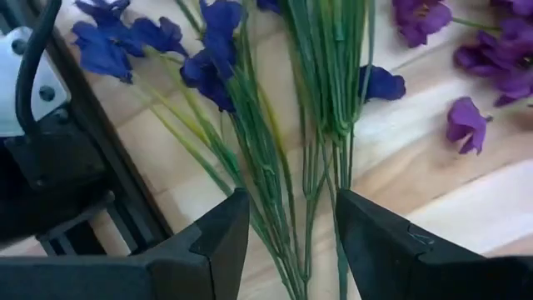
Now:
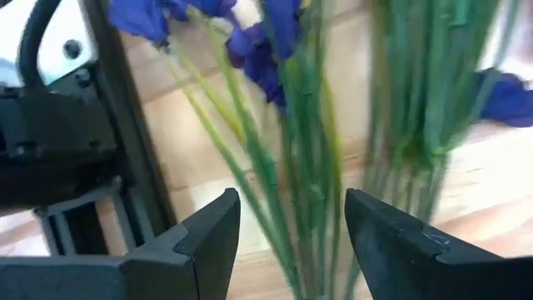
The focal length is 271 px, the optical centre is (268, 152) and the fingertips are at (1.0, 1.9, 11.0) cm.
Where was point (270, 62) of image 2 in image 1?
[217, 80]
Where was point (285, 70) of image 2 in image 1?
[230, 85]
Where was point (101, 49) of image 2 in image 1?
[72, 89]
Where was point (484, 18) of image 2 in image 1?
[354, 34]
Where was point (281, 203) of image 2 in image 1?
[245, 184]
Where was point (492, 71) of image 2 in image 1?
[369, 66]
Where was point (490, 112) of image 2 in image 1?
[371, 93]
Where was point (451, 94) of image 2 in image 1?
[346, 85]
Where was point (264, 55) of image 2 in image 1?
[212, 76]
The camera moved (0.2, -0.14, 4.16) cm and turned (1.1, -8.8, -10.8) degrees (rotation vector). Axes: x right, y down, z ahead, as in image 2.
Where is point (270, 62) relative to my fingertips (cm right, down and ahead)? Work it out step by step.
Same point in image 1: (217, 80)
Lens distortion: small
With the camera's turn undone = (217, 80) rotated by (-1.1, 8.8, 10.8) degrees = (273, 82)
Parallax in y = 82 - 62 = 20 px
Pixels from centre = 82 - 152 = -70 px
Depth = (focal length * move down - pixels from centre * move ahead) / parallax = (271 * (-0.14) - (-70) * 4.16) / 20 = (-37.94 - (-291.2)) / 20 = 253.26 / 20 = 12.7 cm
Right of the camera = (x - centre x) * depth / focal length = (270 - 268) * 12.7 / 271 = 0.1 cm
Down from the camera = (y - centre y) * depth / focal length = (62 - 152) * 12.7 / 271 = -4.2 cm
Offset = (right, down, depth) - fingertips = (0.1, -4.2, 12.7) - (1.0, 1.9, 11.0) = (-0.9, -6.1, 1.7) cm
Is that point where the fingertips would close? no
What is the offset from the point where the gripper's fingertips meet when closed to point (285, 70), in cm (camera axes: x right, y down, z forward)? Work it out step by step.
Same point in image 1: (230, 85)
Lens distortion: small
With the camera's turn undone = (230, 85) rotated by (-1.1, 8.8, 10.8) degrees = (284, 89)
Parallax in y = 89 - 70 = 19 px
Pixels from centre = 89 - 152 = -63 px
Depth = (focal length * move down - pixels from centre * move ahead) / parallax = (271 * (-0.14) - (-63) * 4.16) / 19 = (-37.94 - (-262.08)) / 19 = 224.14 / 19 = 11.8 cm
Right of the camera = (x - centre x) * depth / focal length = (285 - 268) * 11.8 / 271 = 0.7 cm
Down from the camera = (y - centre y) * depth / focal length = (70 - 152) * 11.8 / 271 = -3.6 cm
Offset = (right, down, depth) - fingertips = (0.7, -3.6, 11.8) - (1.0, 1.9, 11.0) = (-0.3, -5.5, 0.8) cm
Is that point where the fingertips would close? no
